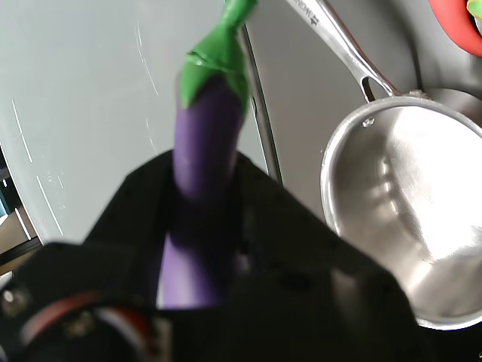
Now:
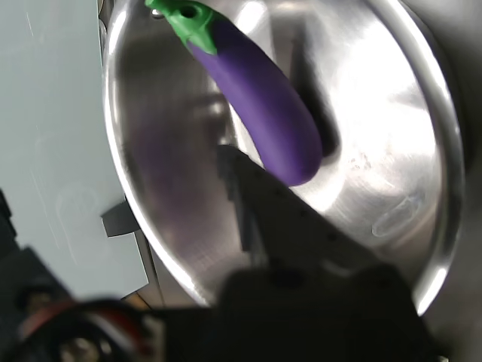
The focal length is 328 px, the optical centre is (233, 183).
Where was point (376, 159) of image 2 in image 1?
out of view
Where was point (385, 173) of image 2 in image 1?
out of view
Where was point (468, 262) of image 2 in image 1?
out of view
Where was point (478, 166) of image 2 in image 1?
out of view
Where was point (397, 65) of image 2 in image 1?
out of view
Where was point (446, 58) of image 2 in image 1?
out of view
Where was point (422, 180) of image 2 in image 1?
out of view
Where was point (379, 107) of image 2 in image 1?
out of view
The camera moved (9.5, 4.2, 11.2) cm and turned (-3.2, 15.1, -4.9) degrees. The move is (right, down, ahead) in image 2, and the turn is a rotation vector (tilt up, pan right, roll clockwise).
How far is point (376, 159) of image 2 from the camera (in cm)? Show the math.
In image 1: out of view, so can't triangulate
Depth: about 18.1 cm
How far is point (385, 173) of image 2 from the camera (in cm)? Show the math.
In image 1: out of view, so can't triangulate
Depth: about 17.8 cm
